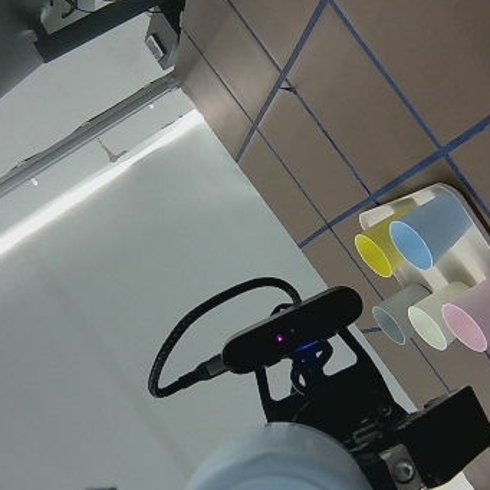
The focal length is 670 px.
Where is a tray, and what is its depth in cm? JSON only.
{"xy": [473, 259], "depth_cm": 91.2}
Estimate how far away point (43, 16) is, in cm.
122.1
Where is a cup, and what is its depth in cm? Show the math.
Location: (426, 233)
Opposite edges: (402, 254), (456, 200)
Size in the image = sqrt((456 - 402)^2 + (254 - 200)^2) = 76 px
Actual size: about 10.0 cm
Depth = focal length * actual size / size in the image = 670 * 10.0 / 76 = 88.2 cm
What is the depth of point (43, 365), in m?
2.440
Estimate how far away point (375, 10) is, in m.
0.762
